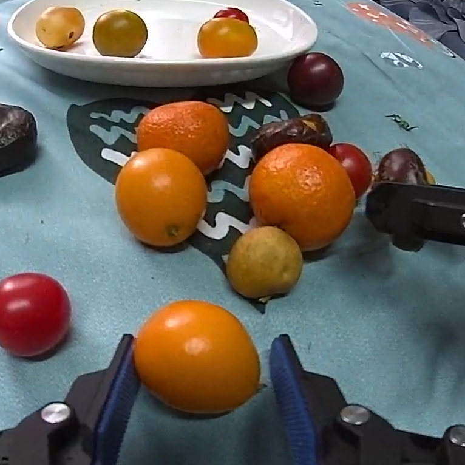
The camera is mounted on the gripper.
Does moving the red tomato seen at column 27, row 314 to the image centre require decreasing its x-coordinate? No
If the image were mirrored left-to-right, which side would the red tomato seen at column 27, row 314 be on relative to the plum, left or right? Right
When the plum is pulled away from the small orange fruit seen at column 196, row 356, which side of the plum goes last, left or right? Left
